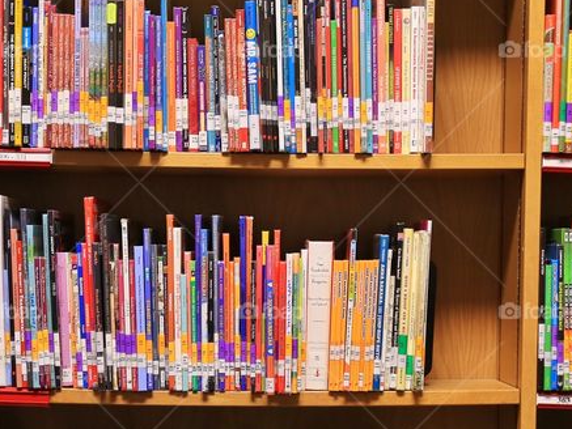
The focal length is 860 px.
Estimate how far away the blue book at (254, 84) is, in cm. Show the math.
Edges: (250, 0), (255, 151)
Real span ≈ 29.6 cm
Span in pixels = √((255 − 250)² + (151 − 0)²) = 151 px
Depth = focal length × real span / span in pixels = 860 × 29.6 / 151 = 168.6 cm
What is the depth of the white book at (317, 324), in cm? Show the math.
Edges: (318, 241), (318, 390)
Real span ≈ 29.8 cm
Span in pixels = 390 − 241 = 149 px
Depth = focal length × real span / span in pixels = 860 × 29.8 / 149 = 172.0 cm
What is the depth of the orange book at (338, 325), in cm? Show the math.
Edges: (340, 259), (335, 391)
Real span ≈ 26.5 cm
Span in pixels = √((340 − 335)² + (391 − 259)²) = 132 px
Depth = focal length × real span / span in pixels = 860 × 26.5 / 132 = 172.7 cm
